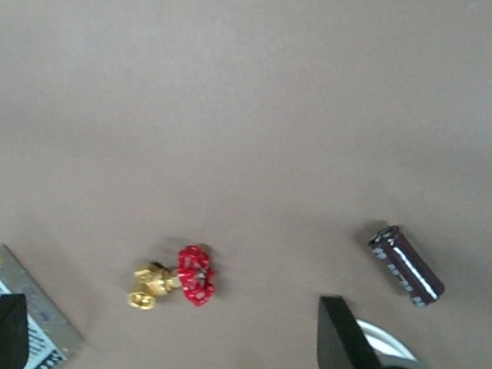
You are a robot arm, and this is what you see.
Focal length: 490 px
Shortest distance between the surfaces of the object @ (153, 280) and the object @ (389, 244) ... 0.16 m
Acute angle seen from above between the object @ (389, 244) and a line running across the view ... 50°
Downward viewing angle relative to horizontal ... 77°
